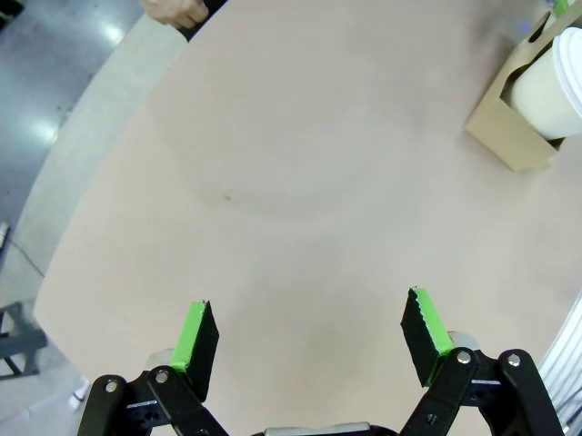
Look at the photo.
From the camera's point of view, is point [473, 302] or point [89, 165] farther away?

That would be point [89, 165].

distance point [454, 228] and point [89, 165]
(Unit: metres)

Straight line: 1.577 metres.

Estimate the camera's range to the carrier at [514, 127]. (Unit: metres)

Maybe 0.256 metres.

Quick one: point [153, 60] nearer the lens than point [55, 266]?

No

